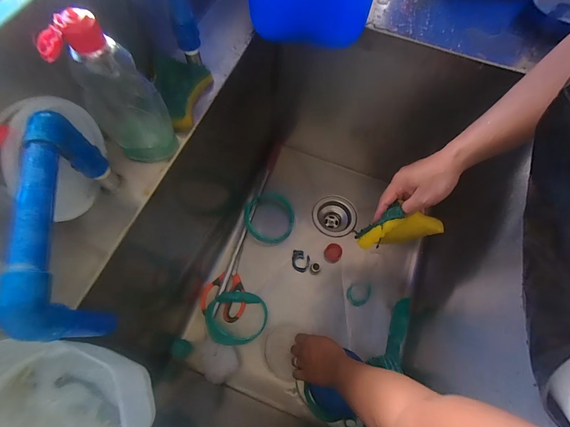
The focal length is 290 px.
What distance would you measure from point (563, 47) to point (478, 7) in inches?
9.33

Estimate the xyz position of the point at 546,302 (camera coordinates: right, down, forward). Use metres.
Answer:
(0.145, 0.050, 0.161)

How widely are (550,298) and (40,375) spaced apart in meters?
0.381

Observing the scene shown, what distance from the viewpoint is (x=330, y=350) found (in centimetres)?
50.0

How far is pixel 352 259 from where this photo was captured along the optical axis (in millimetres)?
810

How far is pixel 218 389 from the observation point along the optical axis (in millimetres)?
592

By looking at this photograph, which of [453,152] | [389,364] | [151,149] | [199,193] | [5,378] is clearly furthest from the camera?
[199,193]

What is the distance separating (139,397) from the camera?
239 mm

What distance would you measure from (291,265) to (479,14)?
0.588m

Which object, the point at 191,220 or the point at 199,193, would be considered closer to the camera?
the point at 191,220

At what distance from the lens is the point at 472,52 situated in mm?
463

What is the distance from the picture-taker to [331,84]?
2.180ft

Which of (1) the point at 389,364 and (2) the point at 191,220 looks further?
(2) the point at 191,220

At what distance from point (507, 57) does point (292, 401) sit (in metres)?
0.726

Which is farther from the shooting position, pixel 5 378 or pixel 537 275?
pixel 5 378

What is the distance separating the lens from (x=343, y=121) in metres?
0.729

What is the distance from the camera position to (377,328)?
74.0cm

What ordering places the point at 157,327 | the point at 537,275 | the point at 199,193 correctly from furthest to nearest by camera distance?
the point at 199,193, the point at 157,327, the point at 537,275

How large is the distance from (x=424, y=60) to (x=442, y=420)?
50.0cm

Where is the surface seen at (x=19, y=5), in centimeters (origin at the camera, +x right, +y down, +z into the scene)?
(-20.7, -16.2, 22.9)

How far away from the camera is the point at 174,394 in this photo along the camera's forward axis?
1.827 ft

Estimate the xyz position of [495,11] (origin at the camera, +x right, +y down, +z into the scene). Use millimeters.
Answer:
(355, -341, 499)

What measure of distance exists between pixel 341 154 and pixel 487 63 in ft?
1.226
